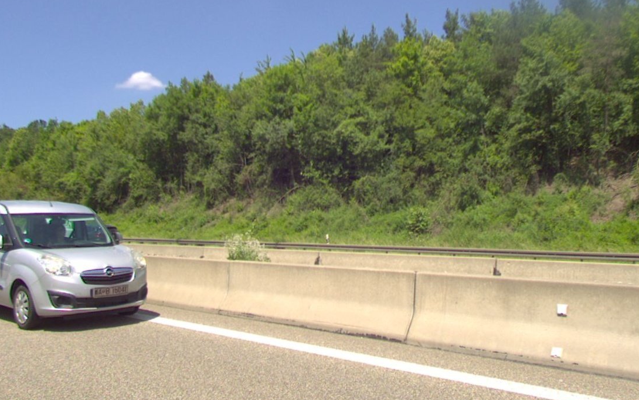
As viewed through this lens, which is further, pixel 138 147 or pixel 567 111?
pixel 138 147

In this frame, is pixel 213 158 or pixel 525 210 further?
pixel 213 158

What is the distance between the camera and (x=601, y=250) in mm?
26539

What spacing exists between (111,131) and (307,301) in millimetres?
67879

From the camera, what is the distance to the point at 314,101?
5099 cm

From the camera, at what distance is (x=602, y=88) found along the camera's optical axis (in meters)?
35.6

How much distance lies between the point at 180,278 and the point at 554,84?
32.2 m

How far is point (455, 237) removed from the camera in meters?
33.8

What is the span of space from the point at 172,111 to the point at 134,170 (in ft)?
27.4

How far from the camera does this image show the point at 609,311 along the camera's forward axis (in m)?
5.55

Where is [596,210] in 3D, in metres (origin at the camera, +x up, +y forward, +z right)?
(-0.56, 31.94, 15.11)

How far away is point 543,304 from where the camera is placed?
234 inches

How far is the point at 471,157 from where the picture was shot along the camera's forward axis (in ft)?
126

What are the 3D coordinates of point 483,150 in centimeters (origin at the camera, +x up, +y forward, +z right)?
(312, 3842, 1074)

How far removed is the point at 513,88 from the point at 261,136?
2069 cm

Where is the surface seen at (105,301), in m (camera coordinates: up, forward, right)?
(-1.47, 8.71, -3.19)

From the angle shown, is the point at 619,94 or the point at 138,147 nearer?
the point at 619,94

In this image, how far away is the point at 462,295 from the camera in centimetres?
658

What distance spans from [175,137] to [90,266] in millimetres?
54338

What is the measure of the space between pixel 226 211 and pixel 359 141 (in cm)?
1699

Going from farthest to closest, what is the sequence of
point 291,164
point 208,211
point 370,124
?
point 208,211 → point 291,164 → point 370,124

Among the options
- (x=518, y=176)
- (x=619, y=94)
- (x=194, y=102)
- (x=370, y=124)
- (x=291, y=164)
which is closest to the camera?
(x=619, y=94)

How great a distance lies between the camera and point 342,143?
43243 mm
